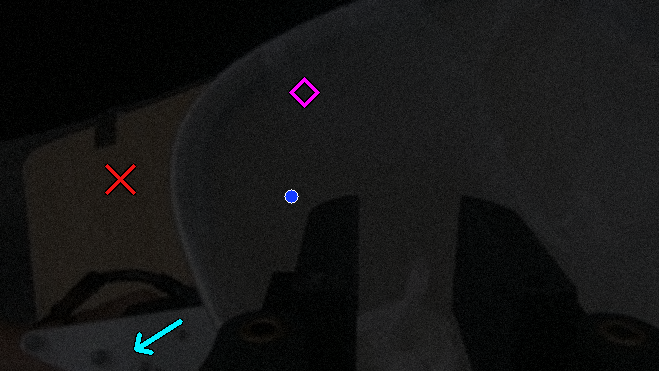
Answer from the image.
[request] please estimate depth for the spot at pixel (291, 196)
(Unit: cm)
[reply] 25.3 cm.
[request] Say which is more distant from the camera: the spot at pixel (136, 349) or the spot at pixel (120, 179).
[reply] The spot at pixel (120, 179).
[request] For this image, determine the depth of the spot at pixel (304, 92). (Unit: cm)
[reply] 23.7 cm.
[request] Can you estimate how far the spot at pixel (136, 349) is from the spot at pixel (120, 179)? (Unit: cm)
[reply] 30.5 cm.
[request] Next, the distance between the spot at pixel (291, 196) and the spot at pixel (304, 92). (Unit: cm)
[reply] 4.8 cm.
